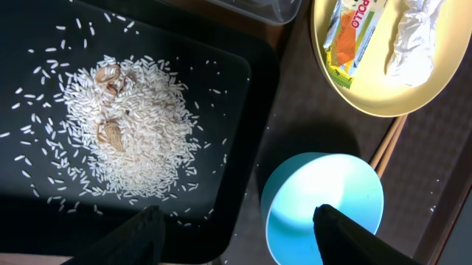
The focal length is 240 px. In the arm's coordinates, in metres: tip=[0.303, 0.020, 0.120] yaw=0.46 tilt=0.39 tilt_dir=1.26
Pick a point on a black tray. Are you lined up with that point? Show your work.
Black tray: at (41, 231)
Where the gripper would land: (197, 145)
Gap right in the image ~ -0.121 m
Gap up in the image ~ -0.056 m
Image right, in the arm's axes = (cos(yaw), sin(yaw)) = (cos(0.46), sin(0.46)) = (0.896, 0.444)
Image up, in the arm's axes = (-sin(yaw), cos(yaw)) = (-0.444, 0.896)
Move = gap right * image right + gap up * image up = -0.121 * (0.896, 0.444) + (-0.056) * (-0.444, 0.896) = (-0.084, -0.104) m
New position = tip + move = (0.303, 0.020) + (-0.084, -0.104) = (0.219, -0.084) m
Distance to move = sqrt((-0.084)**2 + (-0.104)**2) = 0.134 m
Lined up (within 0.02 m)? 0.134 >= 0.02, so no
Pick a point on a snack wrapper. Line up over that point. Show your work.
Snack wrapper: at (356, 15)
Where the gripper would land: (197, 145)
Gap right in the image ~ 0.147 m
Gap up in the image ~ 0.120 m
Image right, in the arm's axes = (cos(yaw), sin(yaw)) = (cos(0.46), sin(0.46)) = (0.896, 0.444)
Image up, in the arm's axes = (-sin(yaw), cos(yaw)) = (-0.444, 0.896)
Move = gap right * image right + gap up * image up = 0.147 * (0.896, 0.444) + 0.120 * (-0.444, 0.896) = (0.078, 0.173) m
New position = tip + move = (0.303, 0.020) + (0.078, 0.173) = (0.381, 0.193) m
Distance to move = sqrt(0.078**2 + 0.173**2) = 0.190 m
Lined up before moving (within 0.02 m)? 0.190 >= 0.02, so no
